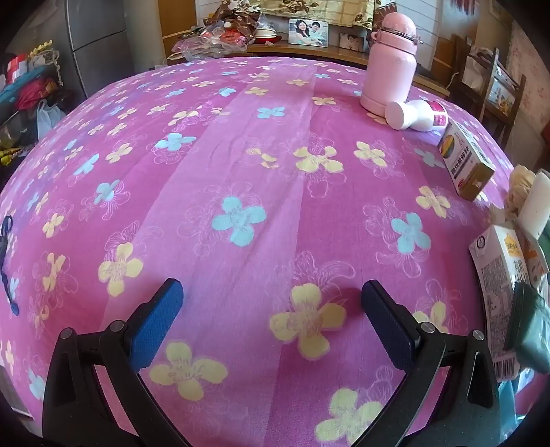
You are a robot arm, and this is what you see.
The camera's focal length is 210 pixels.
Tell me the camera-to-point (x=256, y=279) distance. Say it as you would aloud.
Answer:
Twelve centimetres.
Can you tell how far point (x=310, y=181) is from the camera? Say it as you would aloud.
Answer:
Sixteen centimetres.
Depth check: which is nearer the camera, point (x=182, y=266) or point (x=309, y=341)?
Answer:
Point (x=309, y=341).
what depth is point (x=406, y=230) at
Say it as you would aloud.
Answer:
Fourteen centimetres.
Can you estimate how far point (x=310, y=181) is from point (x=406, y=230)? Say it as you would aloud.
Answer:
Eight centimetres.
